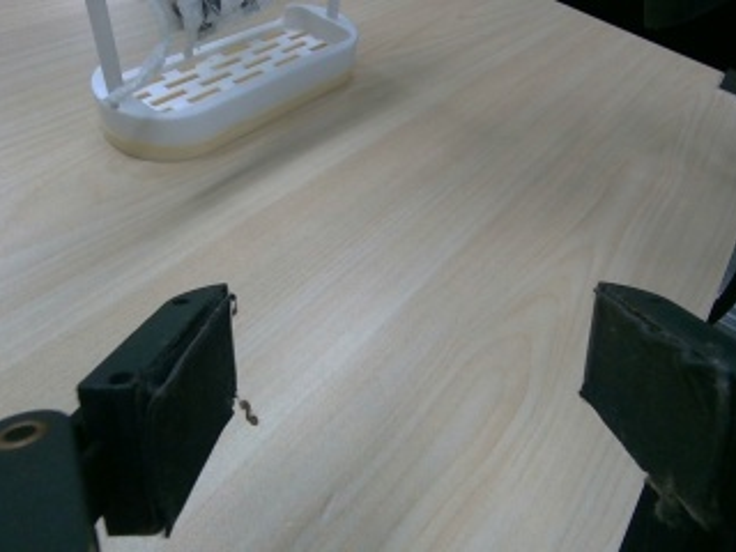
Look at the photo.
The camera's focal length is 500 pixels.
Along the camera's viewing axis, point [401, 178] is 0.262 meters out.
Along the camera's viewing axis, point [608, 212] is 0.271 meters out.
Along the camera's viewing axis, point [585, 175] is 0.290 meters out.
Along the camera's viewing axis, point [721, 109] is 0.378 meters out.
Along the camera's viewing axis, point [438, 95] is 0.325 meters out.
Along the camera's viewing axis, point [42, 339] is 0.173 meters out.
